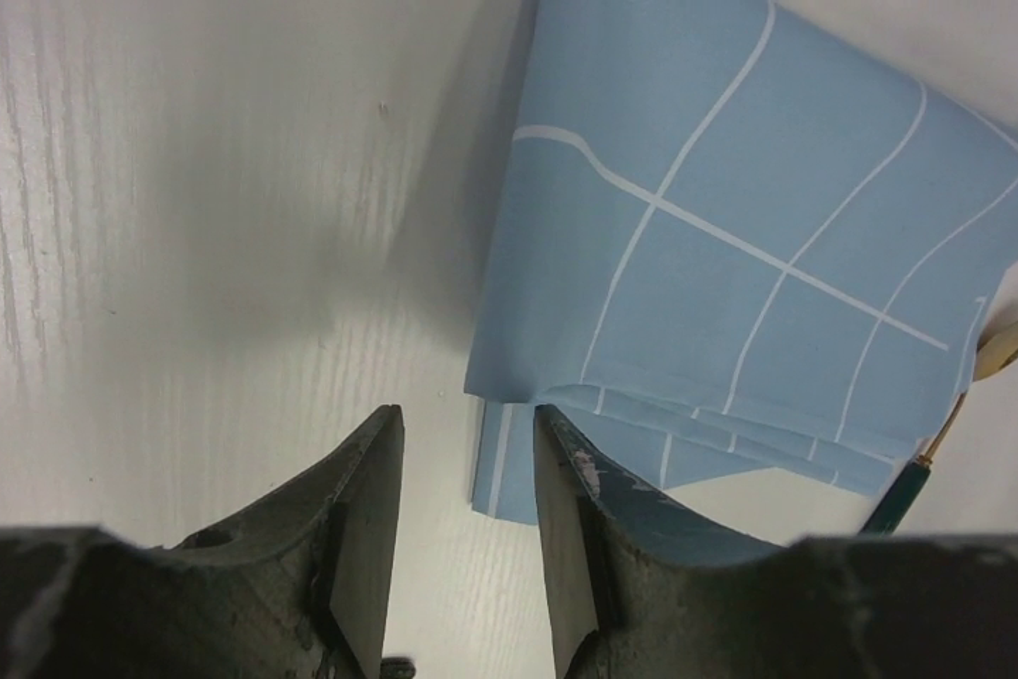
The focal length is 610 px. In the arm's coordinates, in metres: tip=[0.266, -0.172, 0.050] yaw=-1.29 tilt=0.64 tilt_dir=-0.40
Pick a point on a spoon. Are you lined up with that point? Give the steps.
Spoon: pixel (1013, 340)
Going straight down, the gripper lands at: (410, 356)
Error right in the picture ≈ 0.341 m
Error up in the picture ≈ -0.055 m, after correcting for the viewing angle (in raw pixels, the point is above the landing spot)
Picture right, in the arm's axes = (cos(yaw), sin(yaw)) = (cos(-1.29), sin(-1.29)) = (0.277, -0.961)
Picture up, in the arm's axes = (-sin(yaw), cos(yaw)) = (0.961, 0.277)
Move = error right * picture right + error up * picture up = 0.341 * (0.277, -0.961) + (-0.055) * (0.961, 0.277) = (0.042, -0.343) m
New position = tip + move = (0.266, -0.172) + (0.042, -0.343) = (0.308, -0.515) m
Distance to move = sqrt(0.042^2 + (-0.343)^2) = 0.346 m
Lined up (within 0.02 m)? 0.346 >= 0.02, so no
